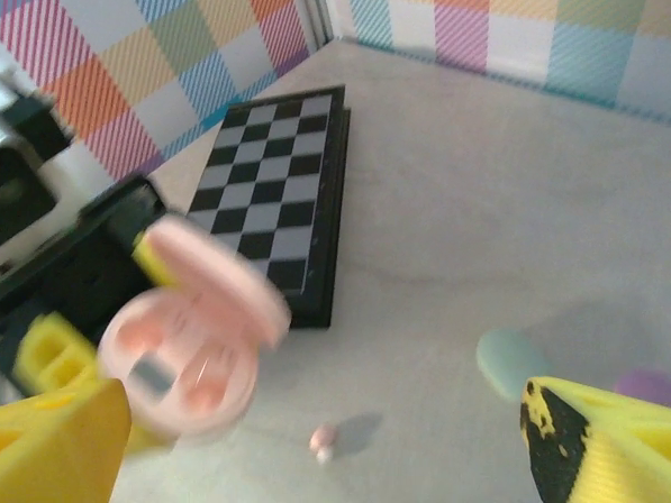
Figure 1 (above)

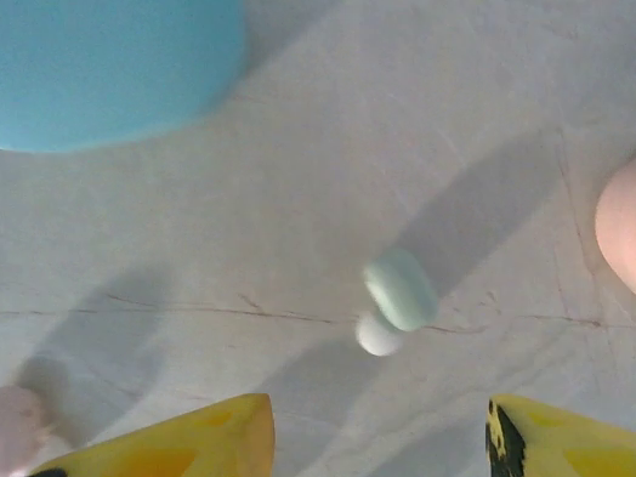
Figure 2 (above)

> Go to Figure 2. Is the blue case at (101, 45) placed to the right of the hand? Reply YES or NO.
NO.
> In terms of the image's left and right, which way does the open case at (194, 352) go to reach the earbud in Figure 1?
Right.
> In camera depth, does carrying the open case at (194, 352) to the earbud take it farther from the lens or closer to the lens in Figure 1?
Farther.
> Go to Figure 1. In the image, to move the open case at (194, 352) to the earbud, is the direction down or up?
Down.
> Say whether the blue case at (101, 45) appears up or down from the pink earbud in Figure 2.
Up.
